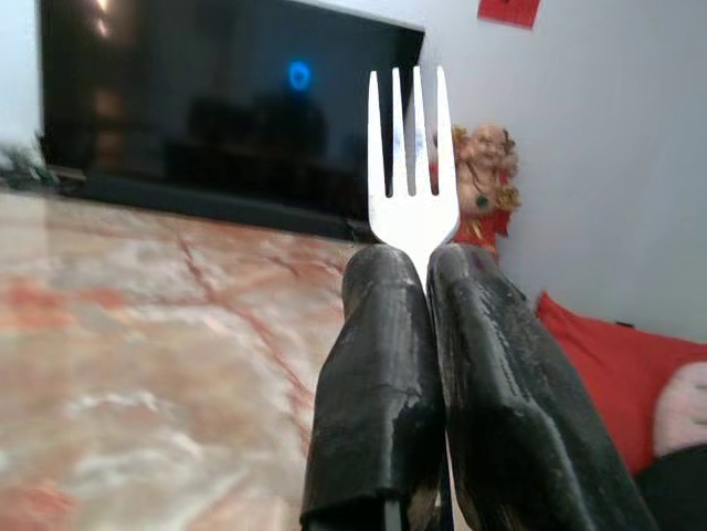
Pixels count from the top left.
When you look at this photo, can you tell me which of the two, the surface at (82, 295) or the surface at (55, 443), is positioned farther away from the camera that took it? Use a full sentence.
Out of the surface at (82, 295) and the surface at (55, 443), the one further from the camera is the surface at (82, 295).
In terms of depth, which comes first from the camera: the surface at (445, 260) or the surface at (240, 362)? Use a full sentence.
Of the surface at (240, 362) and the surface at (445, 260), the one nearer the lens is the surface at (445, 260).
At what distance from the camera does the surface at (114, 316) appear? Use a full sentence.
From the viewpoint of this photo, the surface at (114, 316) is 18.2 inches away.
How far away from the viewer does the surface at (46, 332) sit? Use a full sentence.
The camera is separated from the surface at (46, 332) by 16.3 inches.
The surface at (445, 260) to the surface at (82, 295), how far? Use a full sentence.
The 3D distance between the surface at (445, 260) and the surface at (82, 295) comes to 20.4 inches.
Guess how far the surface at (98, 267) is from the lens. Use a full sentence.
The distance from the camera to the surface at (98, 267) is 22.4 inches.
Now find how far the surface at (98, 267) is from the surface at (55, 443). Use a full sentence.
The distance of the surface at (55, 443) from the surface at (98, 267) is about 12.6 inches.
